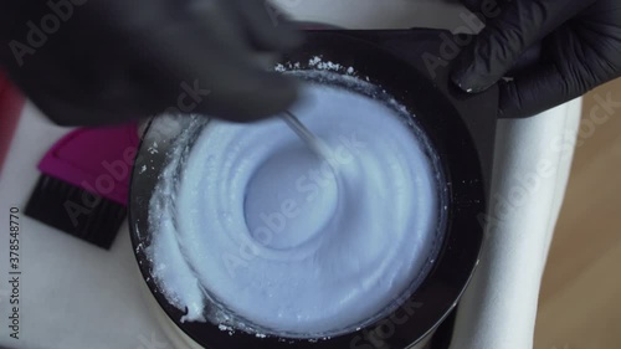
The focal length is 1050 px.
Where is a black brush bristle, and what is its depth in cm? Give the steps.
Location: (76, 211)
Edge pixels: (32, 194), (119, 227)
Size in pixels = sqrt((119 - 32)^2 + (227 - 194)^2) = 93 px
Actual size ≈ 4.7 cm
Depth = focal length * actual size / size in pixels = 1050 * 4.7 / 93 = 53.1 cm
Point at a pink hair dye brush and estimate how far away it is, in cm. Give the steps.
Location: (86, 183)
Edge pixels: (61, 230), (116, 127)
Size in pixels = sqrt((116 - 61)^2 + (230 - 127)^2) = 117 px
Actual size ≈ 5.9 cm
Depth = focal length * actual size / size in pixels = 1050 * 5.9 / 117 = 52.9 cm
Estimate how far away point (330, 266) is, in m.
0.453
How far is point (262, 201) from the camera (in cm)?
46.4
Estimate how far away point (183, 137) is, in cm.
45.9
